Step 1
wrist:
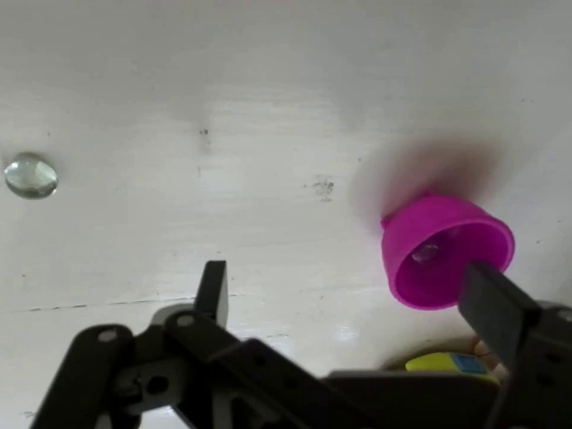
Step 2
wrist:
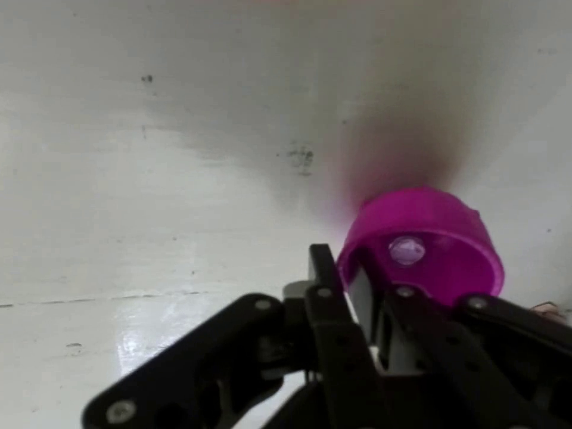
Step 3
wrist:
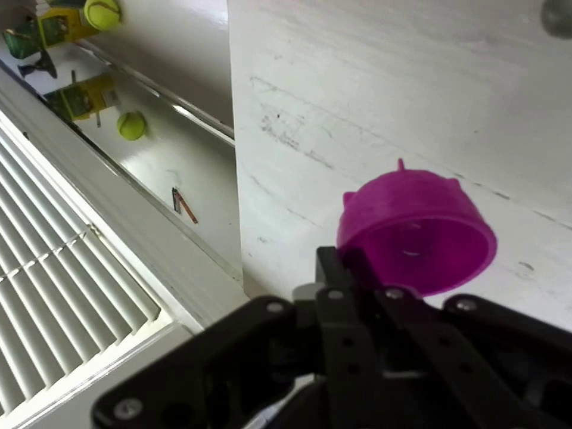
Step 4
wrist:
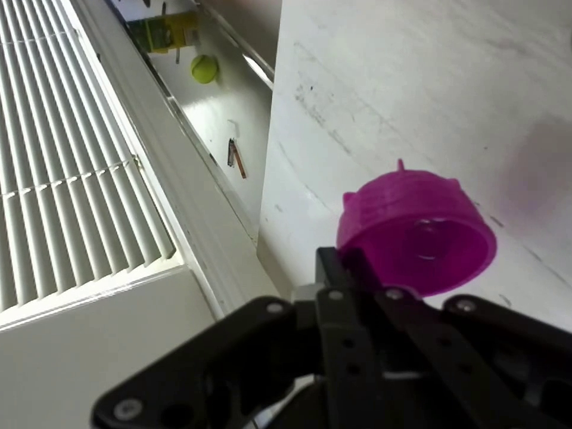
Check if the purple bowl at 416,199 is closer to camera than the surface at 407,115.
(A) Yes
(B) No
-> A
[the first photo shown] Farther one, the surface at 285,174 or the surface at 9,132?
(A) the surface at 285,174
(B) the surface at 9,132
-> A
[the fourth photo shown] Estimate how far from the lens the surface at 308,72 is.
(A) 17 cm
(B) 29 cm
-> B
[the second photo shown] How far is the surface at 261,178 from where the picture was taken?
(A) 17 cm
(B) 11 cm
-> A
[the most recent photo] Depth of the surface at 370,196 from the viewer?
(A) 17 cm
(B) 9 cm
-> A
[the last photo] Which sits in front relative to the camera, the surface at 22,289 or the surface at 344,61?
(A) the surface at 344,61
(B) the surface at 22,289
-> A
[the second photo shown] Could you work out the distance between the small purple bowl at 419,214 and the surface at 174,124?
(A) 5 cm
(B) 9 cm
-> B
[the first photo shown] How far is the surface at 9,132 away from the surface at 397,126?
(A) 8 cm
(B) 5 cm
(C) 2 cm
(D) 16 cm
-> D
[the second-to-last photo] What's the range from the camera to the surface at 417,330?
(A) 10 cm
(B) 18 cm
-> A
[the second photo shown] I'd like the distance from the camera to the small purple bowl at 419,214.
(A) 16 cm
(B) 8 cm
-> A
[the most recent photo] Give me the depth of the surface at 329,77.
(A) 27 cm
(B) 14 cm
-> A
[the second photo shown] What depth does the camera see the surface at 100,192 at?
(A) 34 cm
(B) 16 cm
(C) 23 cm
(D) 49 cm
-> B
